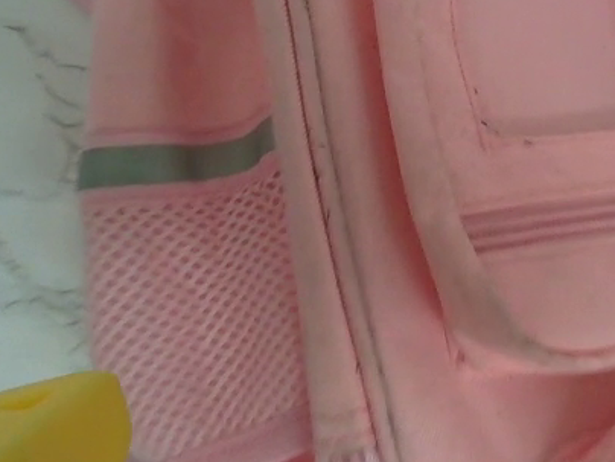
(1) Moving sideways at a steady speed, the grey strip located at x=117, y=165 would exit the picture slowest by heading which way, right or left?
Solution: right
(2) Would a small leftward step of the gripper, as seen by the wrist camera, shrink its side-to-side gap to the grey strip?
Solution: yes
